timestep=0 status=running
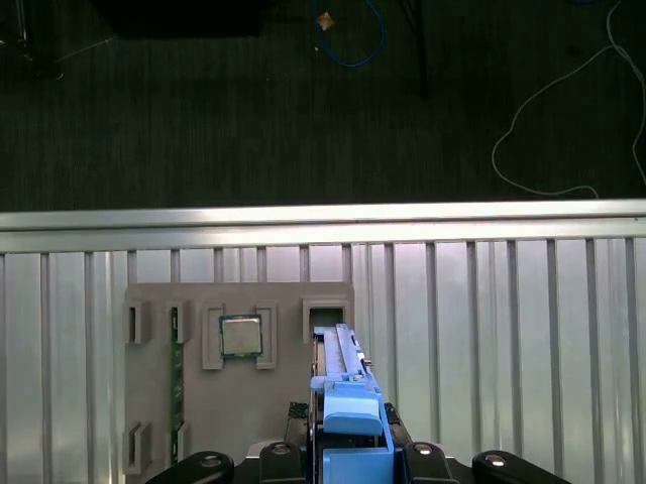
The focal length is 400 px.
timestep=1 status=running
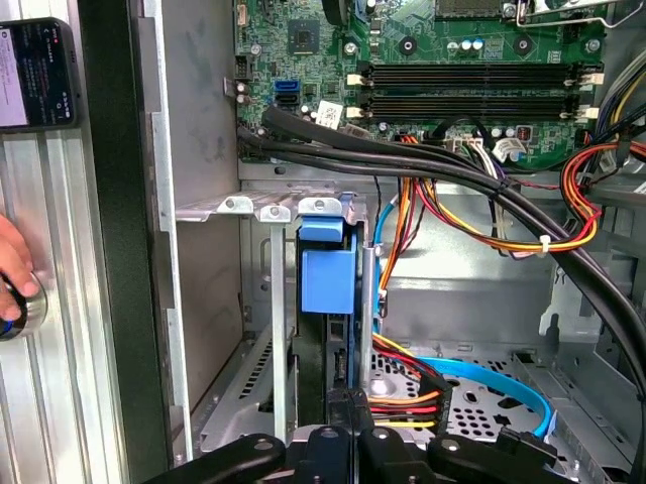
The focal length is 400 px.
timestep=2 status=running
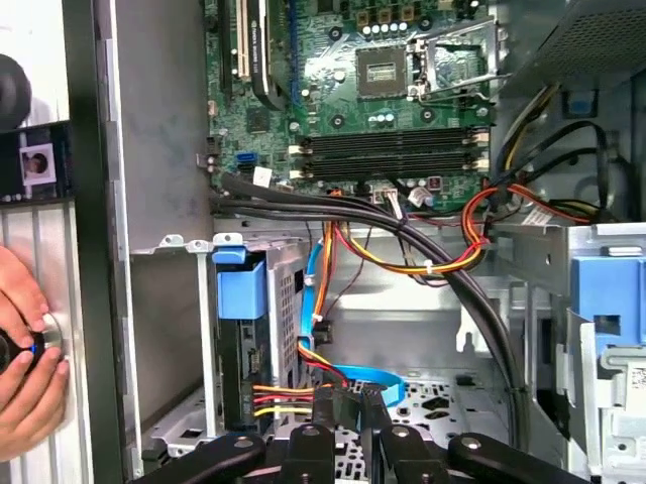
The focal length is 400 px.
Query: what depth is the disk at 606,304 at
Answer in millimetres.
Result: Close to 174 mm.
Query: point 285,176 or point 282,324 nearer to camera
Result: Point 282,324 is nearer the lens.
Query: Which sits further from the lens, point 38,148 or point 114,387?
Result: Point 38,148 is more distant.
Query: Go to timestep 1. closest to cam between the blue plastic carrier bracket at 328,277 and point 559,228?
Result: the blue plastic carrier bracket at 328,277
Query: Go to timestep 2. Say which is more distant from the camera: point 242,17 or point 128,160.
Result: Point 242,17 is more distant.
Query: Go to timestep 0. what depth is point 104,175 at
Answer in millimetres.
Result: The depth is 1157 mm.
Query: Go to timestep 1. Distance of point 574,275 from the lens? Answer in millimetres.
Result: Around 208 mm.
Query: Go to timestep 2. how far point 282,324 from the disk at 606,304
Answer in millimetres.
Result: About 167 mm, straight-line.
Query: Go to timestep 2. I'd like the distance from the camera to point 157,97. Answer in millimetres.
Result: Estimated at 296 mm.
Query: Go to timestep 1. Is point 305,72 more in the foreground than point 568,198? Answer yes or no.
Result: No.
